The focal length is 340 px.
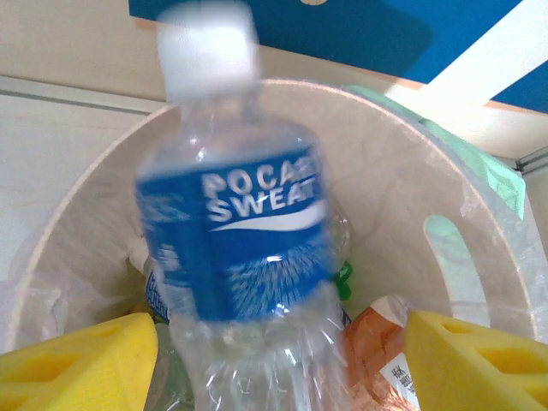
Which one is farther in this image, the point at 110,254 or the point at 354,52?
the point at 354,52

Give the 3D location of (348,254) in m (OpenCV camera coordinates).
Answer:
(0.074, 0.049, 0.335)

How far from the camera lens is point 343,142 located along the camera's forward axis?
0.784 ft

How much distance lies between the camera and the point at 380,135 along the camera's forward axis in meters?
0.224

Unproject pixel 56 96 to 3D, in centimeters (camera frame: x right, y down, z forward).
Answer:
(-29.6, -14.8, 45.3)

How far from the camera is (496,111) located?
57.1 centimetres

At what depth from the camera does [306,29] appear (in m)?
0.402

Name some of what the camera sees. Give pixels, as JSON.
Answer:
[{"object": "blue-labelled bottle", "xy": [230, 230]}]

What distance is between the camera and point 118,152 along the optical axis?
0.154 meters

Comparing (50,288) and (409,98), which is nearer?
(50,288)

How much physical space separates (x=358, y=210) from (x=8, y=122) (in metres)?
0.441

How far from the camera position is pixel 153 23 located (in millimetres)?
385

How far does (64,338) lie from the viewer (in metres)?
0.076

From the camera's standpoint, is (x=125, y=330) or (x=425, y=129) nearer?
(x=125, y=330)

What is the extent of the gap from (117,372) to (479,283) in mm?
226

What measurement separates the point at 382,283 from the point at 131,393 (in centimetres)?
26.2

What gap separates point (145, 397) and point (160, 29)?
413mm

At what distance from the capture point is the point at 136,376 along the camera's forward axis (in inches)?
3.26
